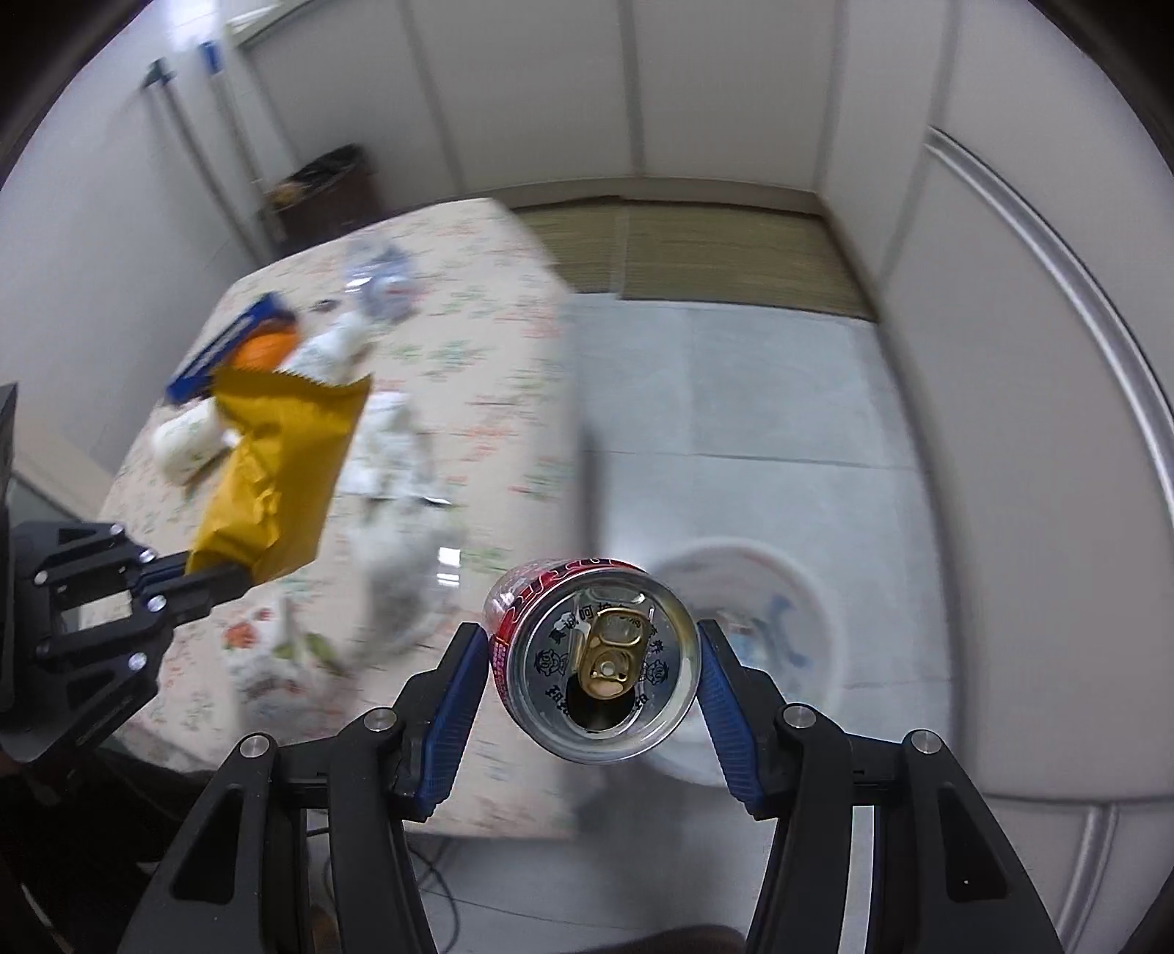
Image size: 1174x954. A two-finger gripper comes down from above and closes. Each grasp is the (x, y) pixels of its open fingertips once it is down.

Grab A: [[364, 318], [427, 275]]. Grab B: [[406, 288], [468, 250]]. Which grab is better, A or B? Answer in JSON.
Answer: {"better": "A", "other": "finger_hits_object"}

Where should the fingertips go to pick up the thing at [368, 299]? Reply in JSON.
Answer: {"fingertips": [[360, 320], [428, 281]]}

